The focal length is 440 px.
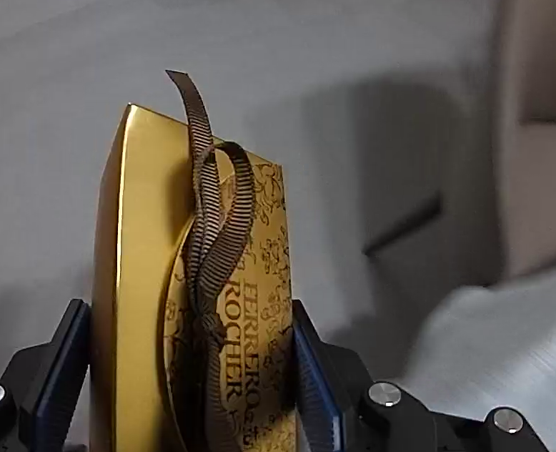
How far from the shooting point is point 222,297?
0.09 m

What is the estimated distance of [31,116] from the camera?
108.2cm

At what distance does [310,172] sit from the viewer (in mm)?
1056

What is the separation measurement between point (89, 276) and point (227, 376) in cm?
93.4

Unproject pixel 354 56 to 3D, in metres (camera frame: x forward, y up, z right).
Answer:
(1.231, 0.493, 0.242)

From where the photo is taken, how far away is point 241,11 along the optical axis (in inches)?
50.66

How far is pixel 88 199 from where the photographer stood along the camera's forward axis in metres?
0.99

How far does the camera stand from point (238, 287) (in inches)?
3.52

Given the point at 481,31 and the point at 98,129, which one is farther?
the point at 481,31

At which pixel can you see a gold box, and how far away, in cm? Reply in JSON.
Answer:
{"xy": [197, 349], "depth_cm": 8.3}

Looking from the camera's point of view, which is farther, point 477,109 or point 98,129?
point 98,129

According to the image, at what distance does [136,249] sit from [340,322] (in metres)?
0.87

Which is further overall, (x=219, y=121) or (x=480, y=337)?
(x=219, y=121)

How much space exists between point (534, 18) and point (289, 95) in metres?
0.82

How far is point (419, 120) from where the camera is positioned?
3.769ft

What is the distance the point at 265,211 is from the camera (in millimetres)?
102

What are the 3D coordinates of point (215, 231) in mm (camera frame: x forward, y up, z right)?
(87, -1, -12)

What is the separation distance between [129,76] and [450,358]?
3.694ft
